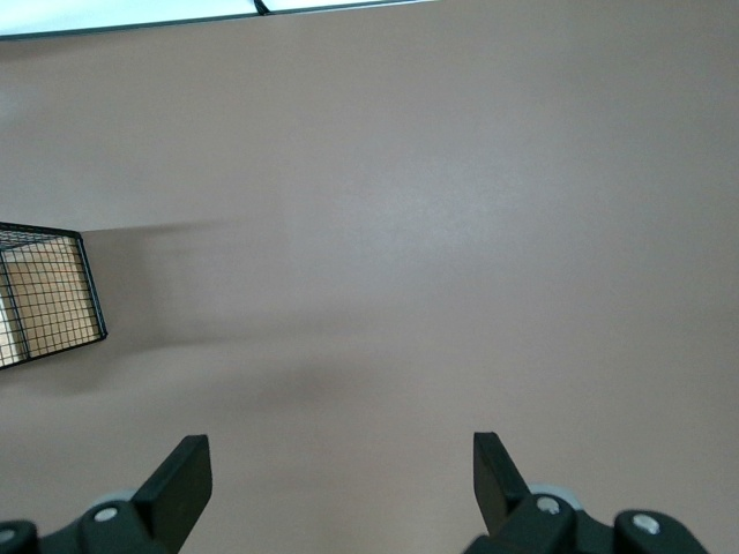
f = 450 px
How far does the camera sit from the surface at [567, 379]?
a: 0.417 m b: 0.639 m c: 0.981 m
b

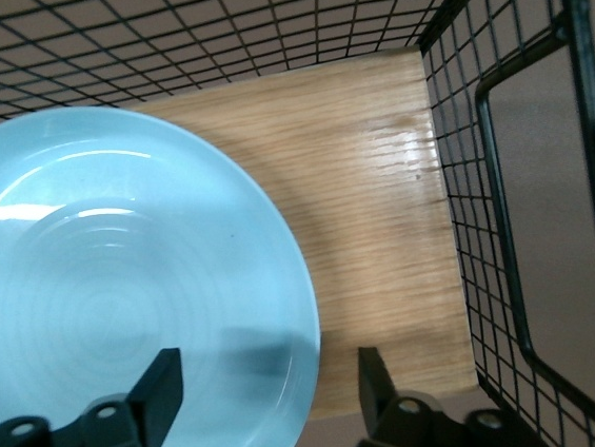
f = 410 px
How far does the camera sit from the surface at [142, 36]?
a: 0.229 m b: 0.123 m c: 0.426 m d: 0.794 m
b

